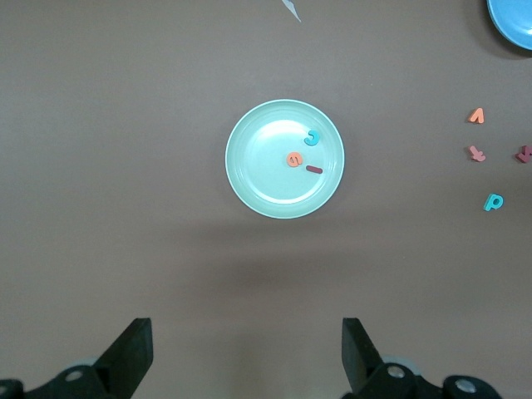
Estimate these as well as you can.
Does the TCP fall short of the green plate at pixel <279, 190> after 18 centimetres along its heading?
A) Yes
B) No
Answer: A)
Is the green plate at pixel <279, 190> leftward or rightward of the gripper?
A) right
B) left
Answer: A)
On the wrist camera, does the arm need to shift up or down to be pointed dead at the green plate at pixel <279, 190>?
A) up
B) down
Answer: A)
